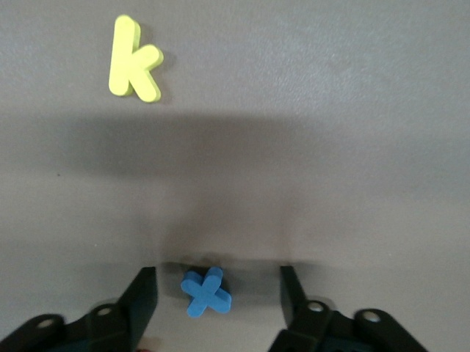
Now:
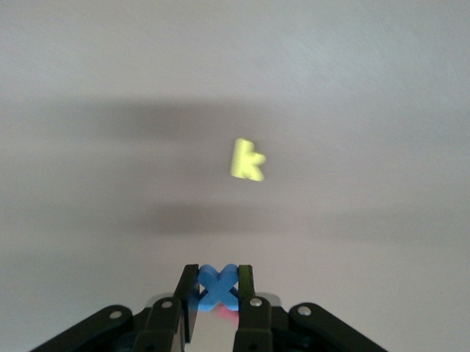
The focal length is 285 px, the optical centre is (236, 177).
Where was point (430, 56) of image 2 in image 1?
out of view
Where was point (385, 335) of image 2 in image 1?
out of view
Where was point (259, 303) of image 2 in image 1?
on the gripper
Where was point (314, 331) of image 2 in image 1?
on the gripper
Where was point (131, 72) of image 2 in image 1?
out of view
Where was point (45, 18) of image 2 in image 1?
out of view
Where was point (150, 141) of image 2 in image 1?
out of view
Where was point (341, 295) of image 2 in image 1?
hidden
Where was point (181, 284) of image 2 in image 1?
on the gripper
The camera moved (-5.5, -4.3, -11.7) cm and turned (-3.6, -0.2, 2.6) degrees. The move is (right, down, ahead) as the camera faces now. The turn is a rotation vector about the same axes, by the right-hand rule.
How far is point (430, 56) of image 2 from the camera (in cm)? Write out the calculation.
Same point in image 1: out of view, so can't triangulate
Estimated depth ~ 21.6 cm
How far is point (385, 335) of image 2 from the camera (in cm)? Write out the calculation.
Same point in image 1: out of view, so can't triangulate
Estimated depth ~ 29.5 cm
